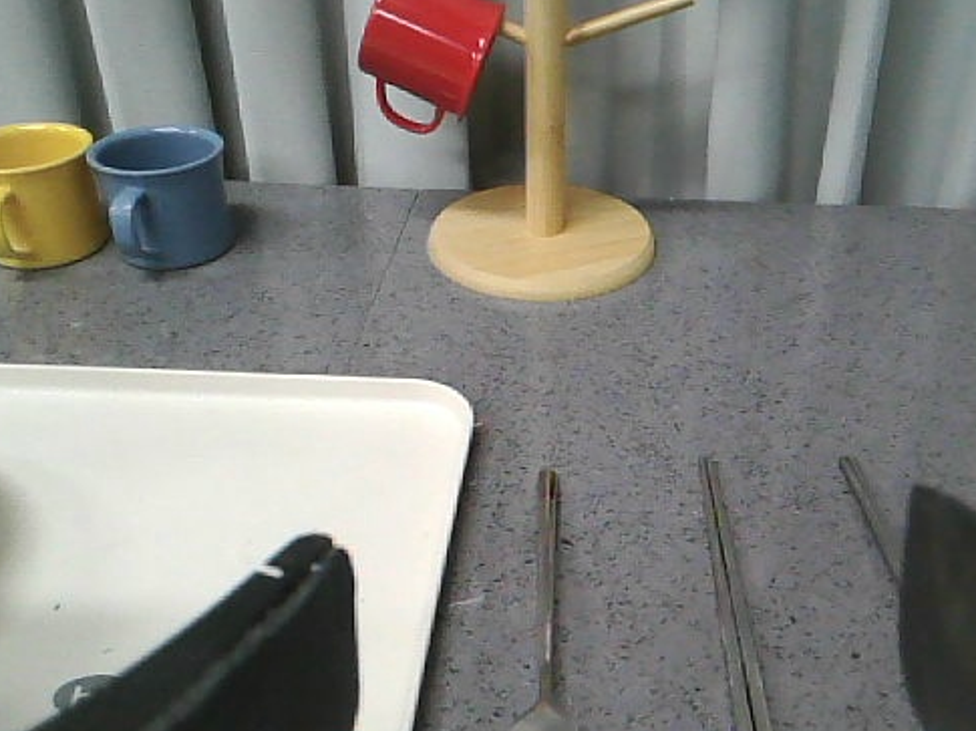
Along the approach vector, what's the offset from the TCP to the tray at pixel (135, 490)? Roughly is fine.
0.29 meters from the fingertips.
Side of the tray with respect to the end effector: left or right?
Easy: left.
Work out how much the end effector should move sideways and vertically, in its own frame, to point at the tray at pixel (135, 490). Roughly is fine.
Shift 0.22 meters to the left and 0.15 meters down.
